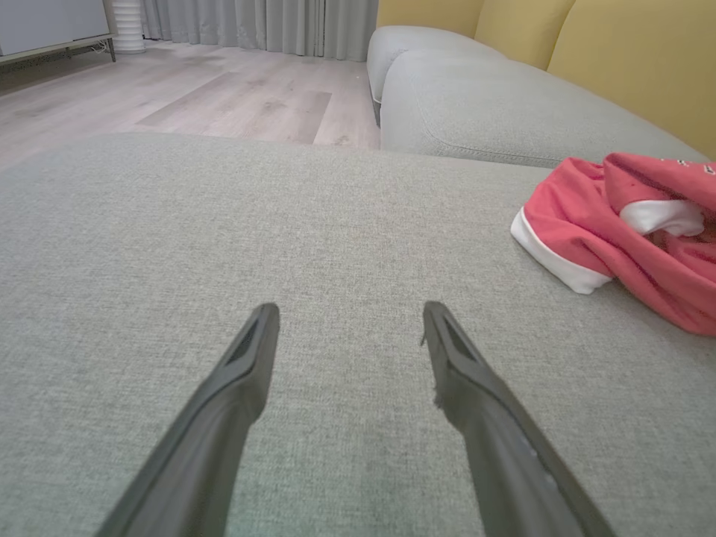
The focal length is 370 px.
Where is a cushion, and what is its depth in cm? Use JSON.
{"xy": [95, 262], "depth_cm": 19.4}
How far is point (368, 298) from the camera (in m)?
0.186
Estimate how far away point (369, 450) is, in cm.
13.2
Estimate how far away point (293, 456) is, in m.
0.128
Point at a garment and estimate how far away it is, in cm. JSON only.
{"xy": [691, 262], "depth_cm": 17.7}
